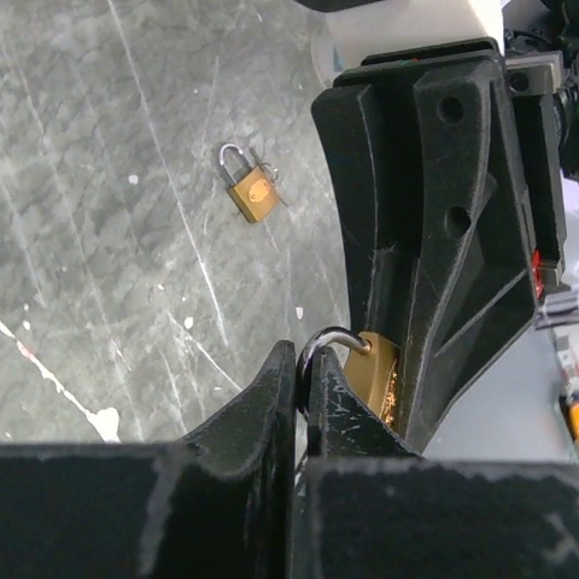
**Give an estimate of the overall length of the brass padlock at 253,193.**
6 cm

